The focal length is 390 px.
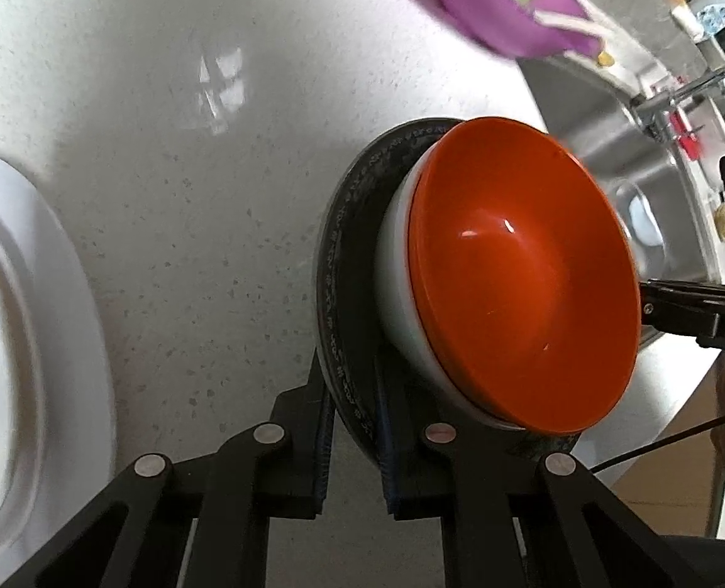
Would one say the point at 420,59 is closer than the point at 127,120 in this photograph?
No

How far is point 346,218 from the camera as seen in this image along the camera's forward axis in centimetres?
10.7

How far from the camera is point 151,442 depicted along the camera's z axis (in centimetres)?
12.4

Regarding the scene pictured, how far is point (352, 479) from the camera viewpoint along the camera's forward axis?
154mm

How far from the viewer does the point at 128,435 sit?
120 millimetres

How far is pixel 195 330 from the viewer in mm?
142

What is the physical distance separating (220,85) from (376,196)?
4.69 inches

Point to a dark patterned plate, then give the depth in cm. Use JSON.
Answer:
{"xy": [341, 259], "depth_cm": 10.5}

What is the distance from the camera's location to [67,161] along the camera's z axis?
0.126 m

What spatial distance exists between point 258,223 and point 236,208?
0.46 inches

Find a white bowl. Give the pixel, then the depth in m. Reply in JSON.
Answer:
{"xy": [398, 289], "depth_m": 0.098}

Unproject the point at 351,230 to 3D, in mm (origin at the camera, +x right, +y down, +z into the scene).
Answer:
(-3, -18, 108)

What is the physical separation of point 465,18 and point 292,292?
0.282 m

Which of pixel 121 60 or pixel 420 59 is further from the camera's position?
pixel 420 59

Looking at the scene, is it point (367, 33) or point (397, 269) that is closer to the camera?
point (397, 269)

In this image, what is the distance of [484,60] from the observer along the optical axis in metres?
0.270

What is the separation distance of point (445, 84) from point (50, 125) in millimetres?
246

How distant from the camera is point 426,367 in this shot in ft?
0.318

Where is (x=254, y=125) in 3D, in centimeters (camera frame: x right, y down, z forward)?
(-5.3, -8.2, 17.0)

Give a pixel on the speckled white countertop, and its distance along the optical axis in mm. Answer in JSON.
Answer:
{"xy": [191, 121], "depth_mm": 156}

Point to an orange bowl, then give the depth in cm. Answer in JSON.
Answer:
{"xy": [524, 277], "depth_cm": 13.9}
